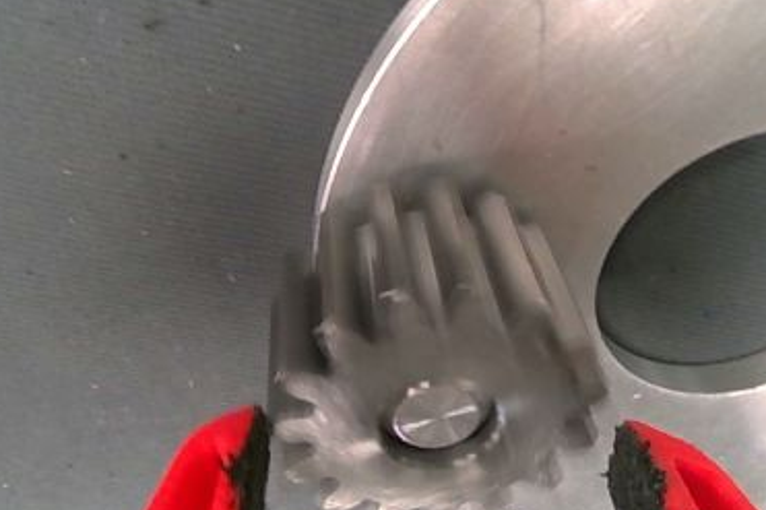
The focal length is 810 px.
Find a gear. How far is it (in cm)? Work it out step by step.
Pixel: (432, 372)
Edge pixels: (274, 361), (585, 339)
Size in the image = √((585 - 274)² + (361 - 339)²) = 312 px
Physical size ≈ 3.5 cm
Distance from the camera = focal length · physical size / size in the image = 810 · 3.5 / 312 = 9.1 cm
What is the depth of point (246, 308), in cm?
12.8
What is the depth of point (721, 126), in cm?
11.0
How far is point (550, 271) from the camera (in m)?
0.106
